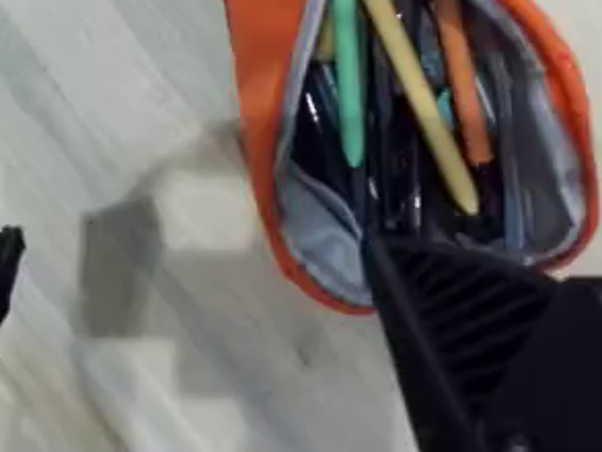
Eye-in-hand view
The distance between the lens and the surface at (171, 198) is 37.0 cm.
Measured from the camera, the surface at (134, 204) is 36.9 cm away.
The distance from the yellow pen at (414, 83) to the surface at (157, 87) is 12.5 cm.
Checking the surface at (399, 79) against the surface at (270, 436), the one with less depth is the surface at (399, 79).
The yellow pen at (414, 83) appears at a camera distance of 31.8 cm.
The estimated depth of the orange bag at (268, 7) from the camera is 30.2 cm.
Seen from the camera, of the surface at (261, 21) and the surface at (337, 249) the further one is the surface at (337, 249).
